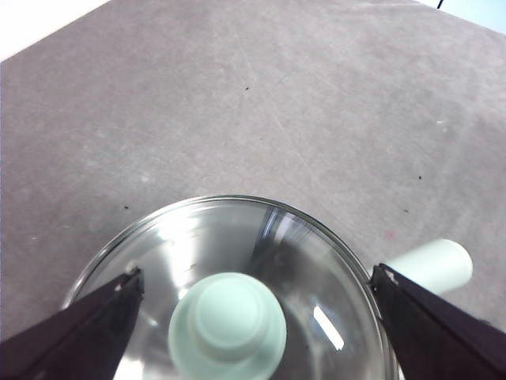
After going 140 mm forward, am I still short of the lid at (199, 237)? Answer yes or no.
no
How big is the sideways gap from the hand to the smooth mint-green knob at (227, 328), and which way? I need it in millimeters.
From here, 13 mm left.
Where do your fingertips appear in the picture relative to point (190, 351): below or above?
The fingertips appear above point (190, 351) in the picture.
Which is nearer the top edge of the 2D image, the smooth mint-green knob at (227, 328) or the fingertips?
The fingertips are closer to the top edge than the smooth mint-green knob at (227, 328).
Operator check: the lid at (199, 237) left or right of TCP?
Pretty sure it's left.
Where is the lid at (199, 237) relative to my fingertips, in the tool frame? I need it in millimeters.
The gripper should go 34 mm left, 24 mm down and 73 mm forward.
